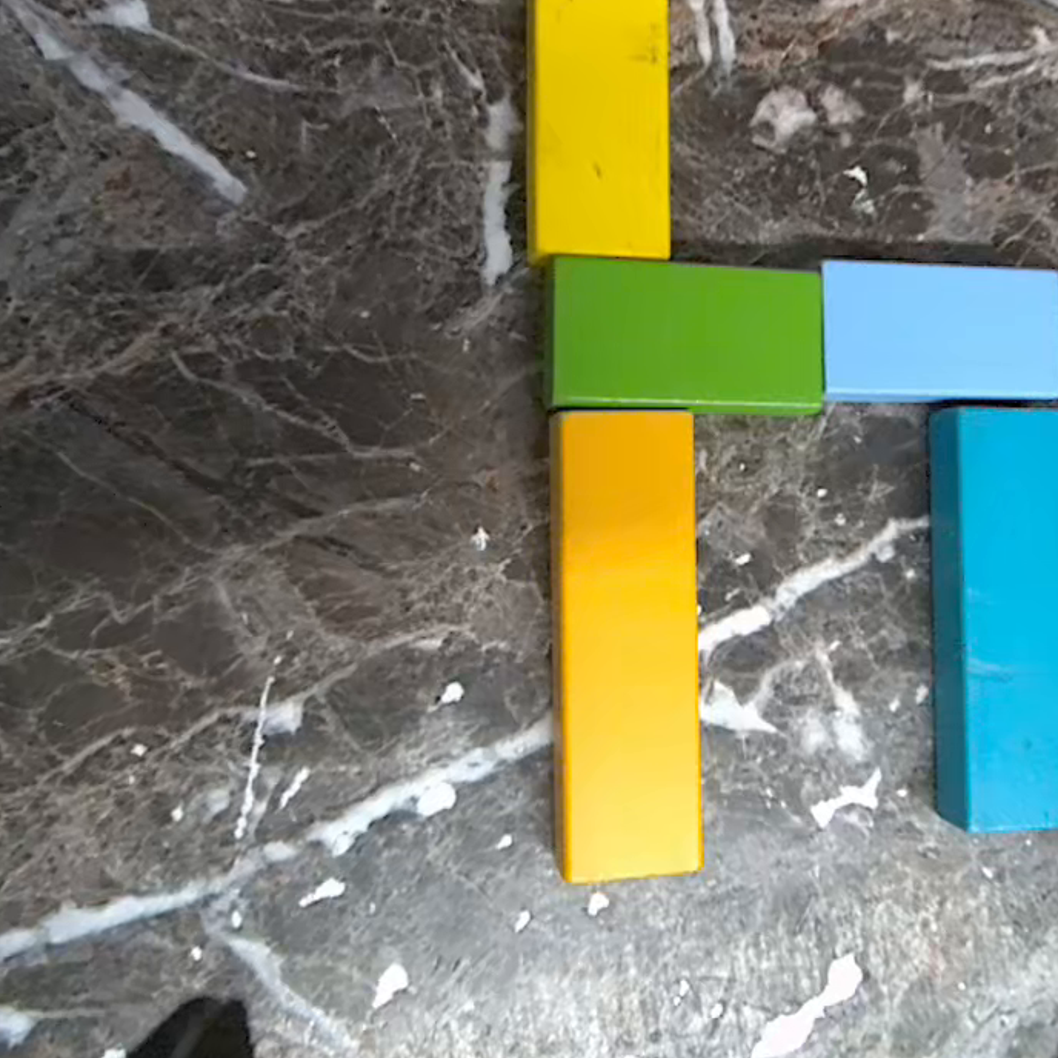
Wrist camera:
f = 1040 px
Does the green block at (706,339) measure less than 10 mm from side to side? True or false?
False
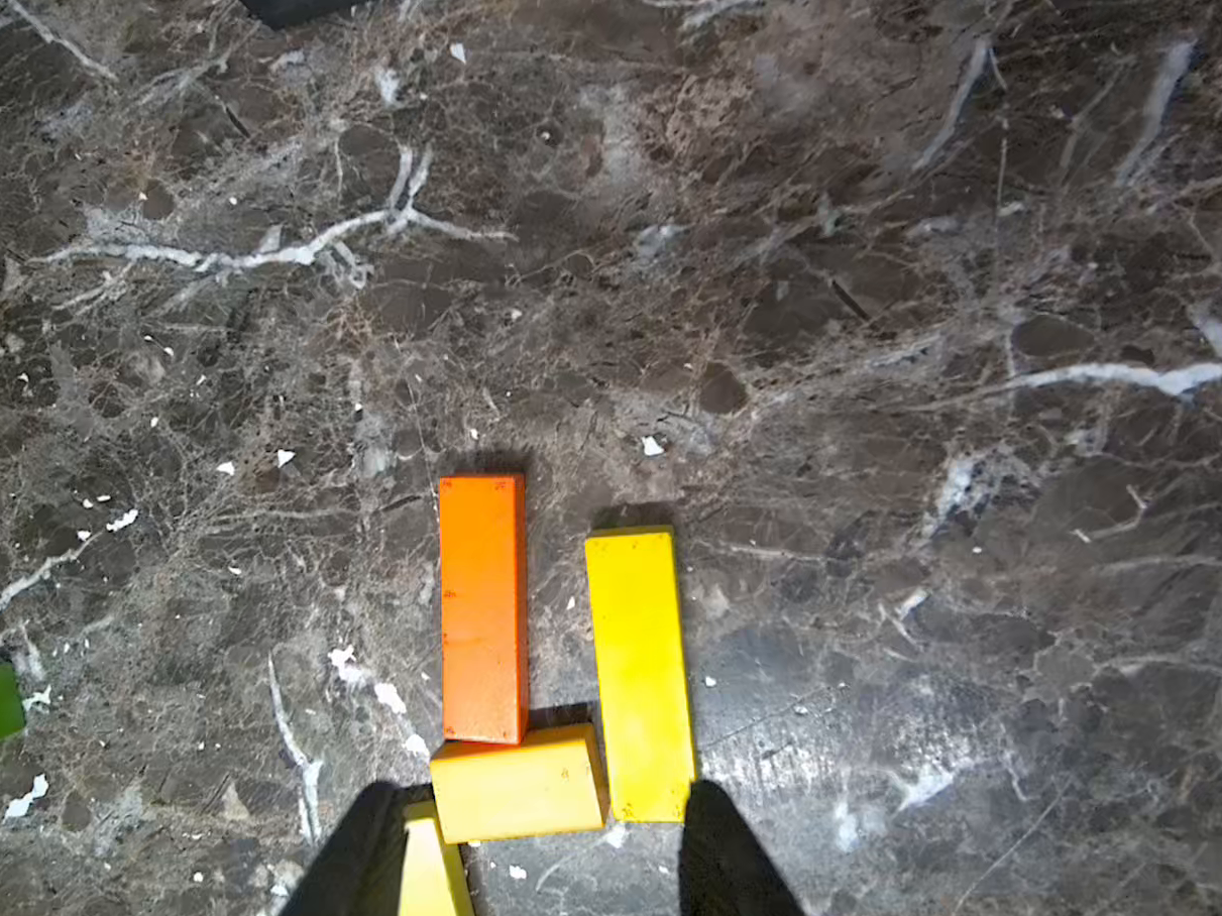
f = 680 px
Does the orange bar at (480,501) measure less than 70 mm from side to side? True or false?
True
